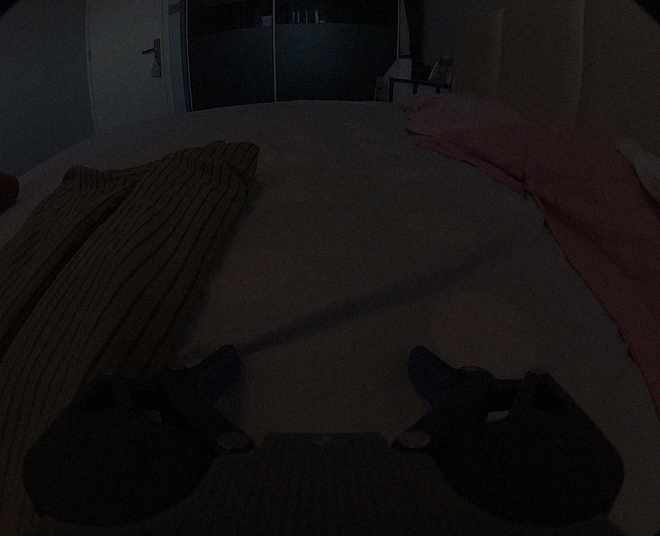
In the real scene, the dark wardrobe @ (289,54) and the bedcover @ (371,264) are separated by 225.7 cm, point to point.
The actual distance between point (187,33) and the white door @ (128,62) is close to 54.8 cm.
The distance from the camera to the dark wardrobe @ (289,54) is 179.3 cm.
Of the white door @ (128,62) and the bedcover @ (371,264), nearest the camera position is the bedcover.
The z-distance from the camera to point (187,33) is 161.7 cm.
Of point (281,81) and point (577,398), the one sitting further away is point (281,81).
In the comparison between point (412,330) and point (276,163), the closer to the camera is point (412,330).
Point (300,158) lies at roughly 44.4 cm from the camera.
